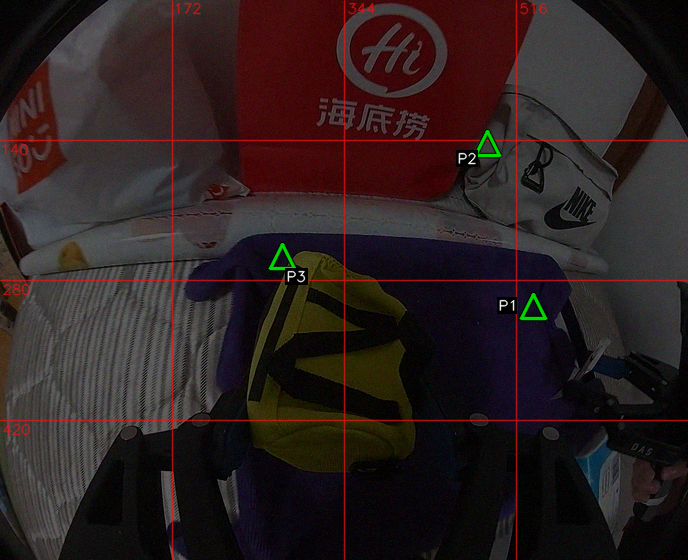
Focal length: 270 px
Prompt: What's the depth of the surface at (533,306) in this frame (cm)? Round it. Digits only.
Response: 23

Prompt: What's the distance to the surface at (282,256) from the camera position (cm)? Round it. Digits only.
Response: 17

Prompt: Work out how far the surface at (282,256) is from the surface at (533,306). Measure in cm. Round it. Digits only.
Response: 26

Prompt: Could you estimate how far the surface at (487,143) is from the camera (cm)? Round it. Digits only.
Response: 24

